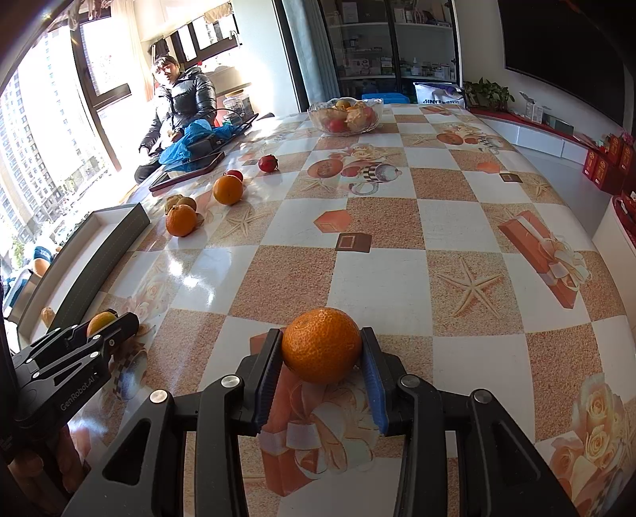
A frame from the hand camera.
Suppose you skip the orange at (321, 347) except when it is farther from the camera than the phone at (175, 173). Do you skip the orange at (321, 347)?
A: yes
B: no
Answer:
A: yes
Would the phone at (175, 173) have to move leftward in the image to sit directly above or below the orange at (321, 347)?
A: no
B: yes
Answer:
A: no
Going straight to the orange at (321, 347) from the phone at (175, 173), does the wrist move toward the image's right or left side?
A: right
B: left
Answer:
A: right
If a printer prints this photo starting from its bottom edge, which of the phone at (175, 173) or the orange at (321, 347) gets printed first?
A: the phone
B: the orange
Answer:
B: the orange
